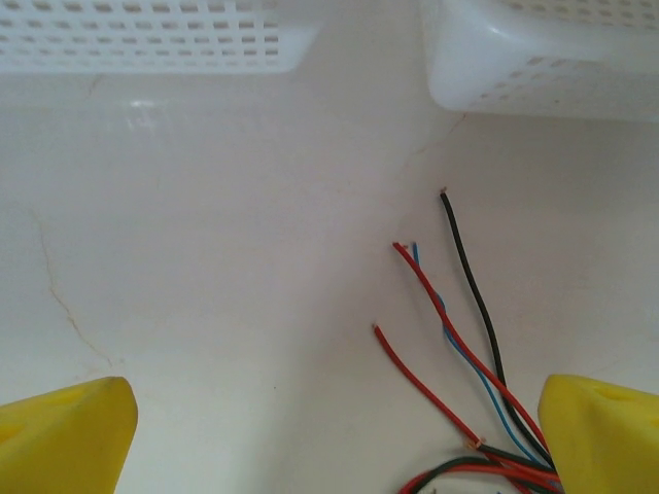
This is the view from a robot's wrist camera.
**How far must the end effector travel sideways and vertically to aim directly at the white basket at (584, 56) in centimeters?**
Move 8.5cm to the right and 7.1cm up.

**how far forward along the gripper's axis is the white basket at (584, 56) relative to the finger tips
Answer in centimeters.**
It's 8.3cm.

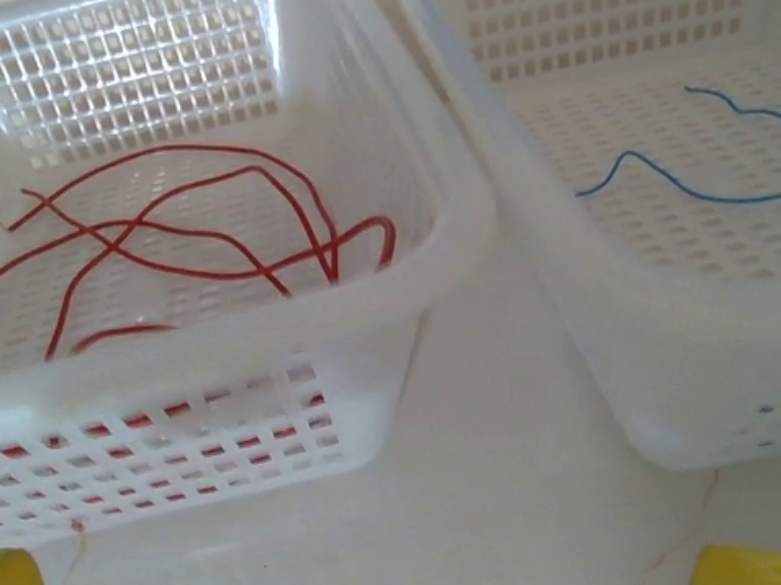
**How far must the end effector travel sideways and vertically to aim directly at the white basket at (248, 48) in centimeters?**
Move 6.9cm to the left and 6.4cm up.

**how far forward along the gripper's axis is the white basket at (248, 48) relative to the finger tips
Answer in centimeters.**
It's 36.3cm.

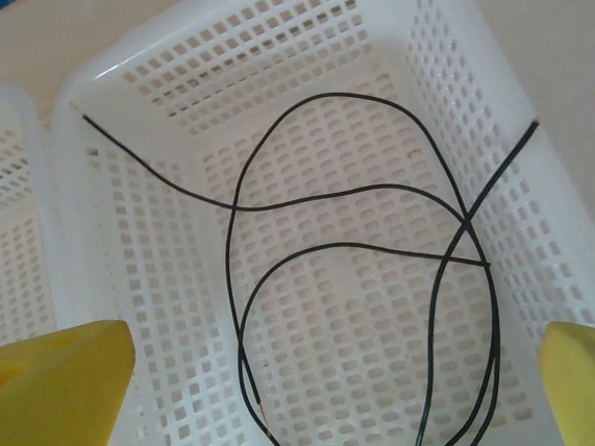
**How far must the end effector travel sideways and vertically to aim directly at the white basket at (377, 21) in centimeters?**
Move 2.9cm to the right and 5.3cm up.

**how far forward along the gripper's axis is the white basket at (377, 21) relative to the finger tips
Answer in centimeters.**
It's 24.0cm.

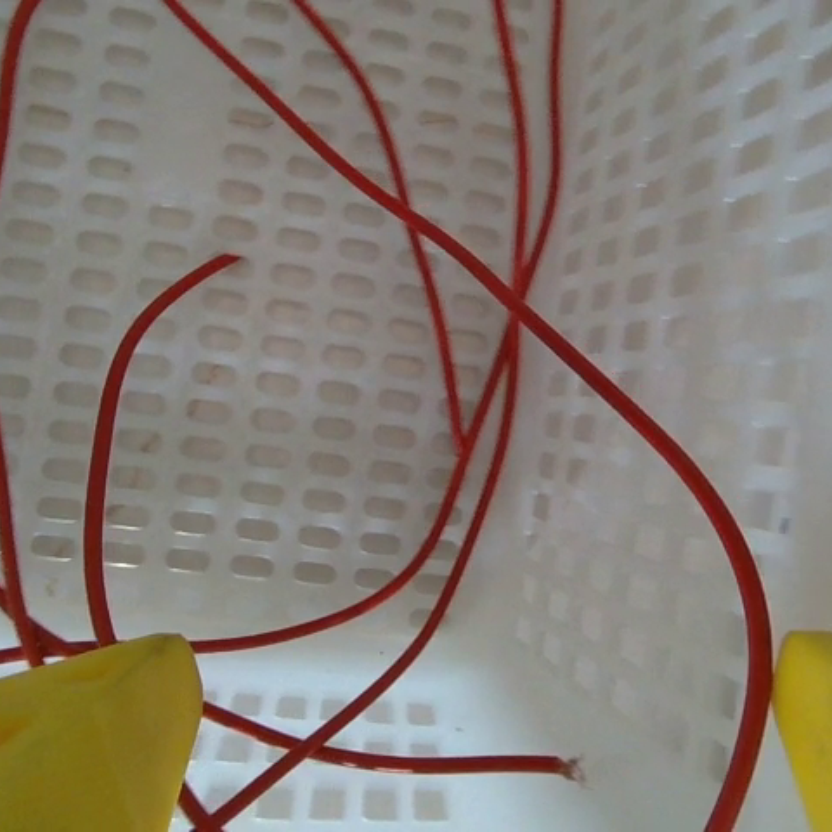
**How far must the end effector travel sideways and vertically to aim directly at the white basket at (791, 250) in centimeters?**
Move 5.0cm to the right and 4.8cm up.

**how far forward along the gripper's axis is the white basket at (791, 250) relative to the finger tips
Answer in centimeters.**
It's 4.3cm.

